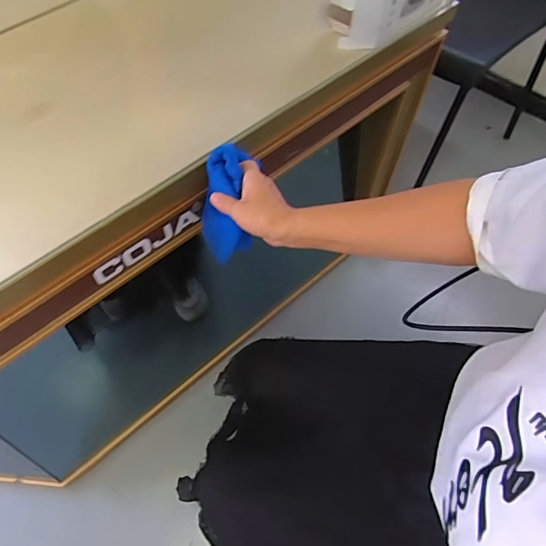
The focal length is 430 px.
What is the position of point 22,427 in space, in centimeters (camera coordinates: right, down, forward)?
(-60.4, 37.1, 95.4)

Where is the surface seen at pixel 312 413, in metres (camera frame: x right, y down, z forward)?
(0.048, 0.187, 0.584)

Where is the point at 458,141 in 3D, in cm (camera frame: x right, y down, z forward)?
(55.5, -40.5, 140.6)

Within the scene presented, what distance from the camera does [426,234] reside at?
1.483ft

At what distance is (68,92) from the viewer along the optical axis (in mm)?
747

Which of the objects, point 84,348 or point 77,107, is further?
point 84,348

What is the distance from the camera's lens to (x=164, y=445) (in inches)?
38.27

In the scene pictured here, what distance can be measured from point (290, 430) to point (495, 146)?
121.3cm

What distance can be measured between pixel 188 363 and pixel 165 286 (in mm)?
237

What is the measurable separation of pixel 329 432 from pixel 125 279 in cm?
34.7

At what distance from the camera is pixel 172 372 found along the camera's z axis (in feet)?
3.92

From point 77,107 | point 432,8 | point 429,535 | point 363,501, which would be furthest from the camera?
point 77,107

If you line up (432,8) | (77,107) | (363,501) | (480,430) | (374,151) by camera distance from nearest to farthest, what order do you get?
(480,430) → (363,501) → (432,8) → (77,107) → (374,151)

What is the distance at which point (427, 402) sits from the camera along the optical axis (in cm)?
52.4

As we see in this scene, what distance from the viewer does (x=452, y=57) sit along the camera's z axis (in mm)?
999

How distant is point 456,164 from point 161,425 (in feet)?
3.85

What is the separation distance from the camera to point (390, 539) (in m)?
0.45

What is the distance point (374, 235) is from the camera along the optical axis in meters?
0.47

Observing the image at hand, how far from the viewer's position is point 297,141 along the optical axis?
68.6 cm

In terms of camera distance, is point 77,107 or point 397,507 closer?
point 397,507

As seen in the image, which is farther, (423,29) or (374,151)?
(374,151)

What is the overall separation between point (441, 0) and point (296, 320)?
30.01 inches

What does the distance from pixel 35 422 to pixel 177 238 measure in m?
0.69
